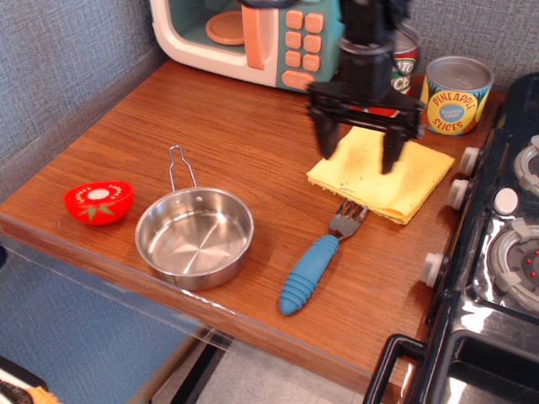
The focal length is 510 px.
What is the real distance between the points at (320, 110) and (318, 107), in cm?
0.4
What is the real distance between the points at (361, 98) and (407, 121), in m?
0.041
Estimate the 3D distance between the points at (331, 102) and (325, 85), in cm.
1.8
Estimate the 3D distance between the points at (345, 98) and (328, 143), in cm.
5.2
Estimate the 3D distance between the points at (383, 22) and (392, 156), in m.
0.107
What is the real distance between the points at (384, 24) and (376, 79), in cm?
4.1
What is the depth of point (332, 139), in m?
0.465
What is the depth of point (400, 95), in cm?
41.4
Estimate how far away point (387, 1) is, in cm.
36.1
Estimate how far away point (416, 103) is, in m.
0.401
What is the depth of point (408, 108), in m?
0.400
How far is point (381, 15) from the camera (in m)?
0.373
